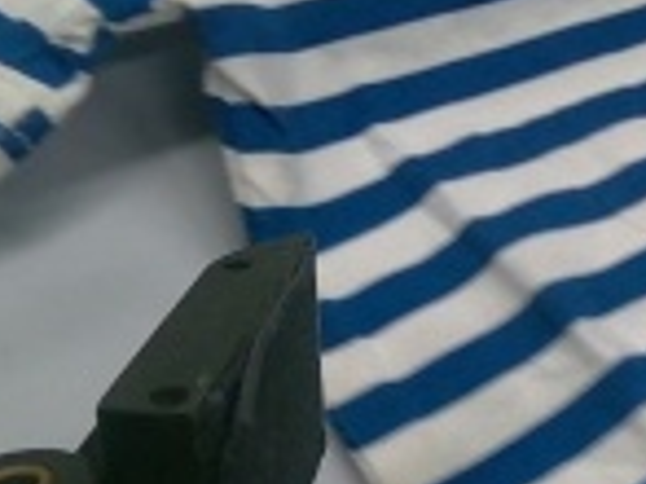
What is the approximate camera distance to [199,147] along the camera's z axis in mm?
186

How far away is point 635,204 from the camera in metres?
0.19

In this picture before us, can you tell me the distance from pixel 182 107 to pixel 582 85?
0.283 ft

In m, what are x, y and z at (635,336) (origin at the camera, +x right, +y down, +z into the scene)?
(0.059, 0.018, 0.173)

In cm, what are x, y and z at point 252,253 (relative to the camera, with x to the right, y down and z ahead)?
(-0.7, 0.1, 10.1)

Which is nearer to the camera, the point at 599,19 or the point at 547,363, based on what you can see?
the point at 547,363

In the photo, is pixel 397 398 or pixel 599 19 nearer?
pixel 397 398

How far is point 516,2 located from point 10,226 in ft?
0.39

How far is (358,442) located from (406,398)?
1.2cm

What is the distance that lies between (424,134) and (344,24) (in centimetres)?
3.0

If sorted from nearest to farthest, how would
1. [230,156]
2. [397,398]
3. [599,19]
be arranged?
[397,398], [230,156], [599,19]

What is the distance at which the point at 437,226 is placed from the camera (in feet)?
0.59

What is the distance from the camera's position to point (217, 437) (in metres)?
0.07

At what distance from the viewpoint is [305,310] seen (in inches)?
3.83

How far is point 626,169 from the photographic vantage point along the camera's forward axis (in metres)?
0.20

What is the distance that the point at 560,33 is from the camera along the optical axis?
0.22 metres

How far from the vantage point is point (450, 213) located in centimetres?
18.0

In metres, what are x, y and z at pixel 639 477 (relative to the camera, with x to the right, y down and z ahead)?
(0.055, 0.041, 0.157)

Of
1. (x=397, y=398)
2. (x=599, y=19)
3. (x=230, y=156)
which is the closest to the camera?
(x=397, y=398)

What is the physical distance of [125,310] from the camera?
0.541 feet

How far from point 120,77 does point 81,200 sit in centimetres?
3.0

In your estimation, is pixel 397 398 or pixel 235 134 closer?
pixel 397 398

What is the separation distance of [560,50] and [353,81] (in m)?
0.05
